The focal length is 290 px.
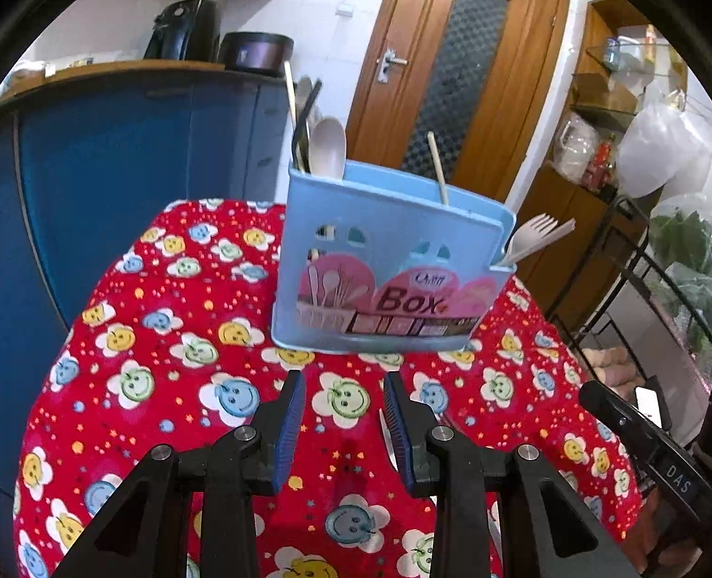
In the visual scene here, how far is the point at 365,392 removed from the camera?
0.194 m

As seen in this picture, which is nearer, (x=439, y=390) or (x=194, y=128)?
(x=439, y=390)

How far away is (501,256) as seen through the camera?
24.2 centimetres

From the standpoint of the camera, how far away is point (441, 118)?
1.139 meters

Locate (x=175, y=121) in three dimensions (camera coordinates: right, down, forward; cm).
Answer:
(-41.8, -40.6, 49.3)

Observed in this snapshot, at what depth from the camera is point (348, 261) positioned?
0.182 m

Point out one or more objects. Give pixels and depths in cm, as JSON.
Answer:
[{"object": "wooden door", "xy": [451, 79], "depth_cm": 101.5}, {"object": "blue utensil box", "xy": [390, 274], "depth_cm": 18.8}, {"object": "red flowered tablecloth", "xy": [167, 358], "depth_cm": 17.4}]

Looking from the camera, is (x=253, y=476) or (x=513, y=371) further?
(x=513, y=371)

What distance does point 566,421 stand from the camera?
213 mm

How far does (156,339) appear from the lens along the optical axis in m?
0.187

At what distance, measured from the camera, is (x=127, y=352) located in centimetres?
16.4

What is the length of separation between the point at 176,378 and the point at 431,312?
196 millimetres

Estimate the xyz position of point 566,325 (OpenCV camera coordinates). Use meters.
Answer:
(0.665, 0.103, 0.721)

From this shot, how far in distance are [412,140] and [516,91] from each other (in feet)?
2.012

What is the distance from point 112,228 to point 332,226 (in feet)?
1.820

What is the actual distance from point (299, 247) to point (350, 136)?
50.27 inches

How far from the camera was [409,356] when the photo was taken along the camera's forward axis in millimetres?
239

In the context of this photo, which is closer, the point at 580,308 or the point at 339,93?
the point at 580,308
